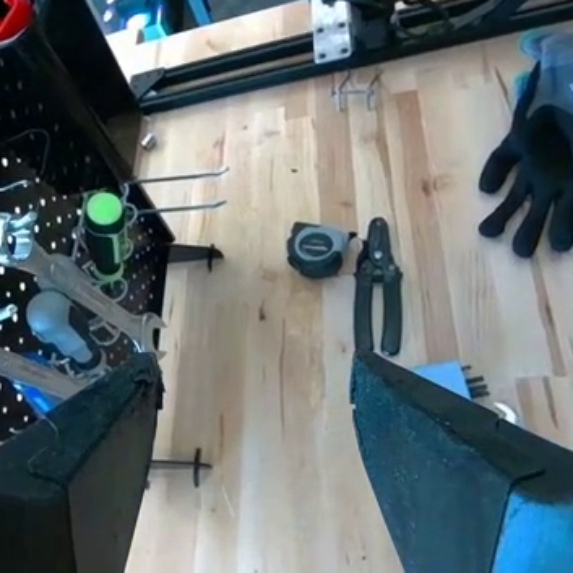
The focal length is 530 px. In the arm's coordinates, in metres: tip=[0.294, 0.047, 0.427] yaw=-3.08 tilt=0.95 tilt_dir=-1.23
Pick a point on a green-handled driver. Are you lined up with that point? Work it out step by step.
Green-handled driver: at (104, 216)
Going straight down, the gripper lands at: (405, 547)
Offset right in the image ≈ -0.124 m
Offset up in the image ≈ 0.161 m
Image right, in the arm's axes = (cos(yaw), sin(yaw)) = (cos(-3.08), sin(-3.08)) = (-0.998, -0.062)
Image up, in the arm's axes = (-sin(yaw), cos(yaw)) = (0.062, -0.998)
Move = offset right × image right + offset up × image up = -0.124 × (-0.998, -0.062) + 0.161 × (0.062, -0.998) = (0.134, -0.153) m
New position = tip + move = (0.294, 0.047) + (0.134, -0.153) = (0.428, -0.106) m
Length of the move = √(0.134² + (-0.153)²) = 0.203 m
Lined up (within 0.02 m)? 0.203 ≥ 0.02, so no
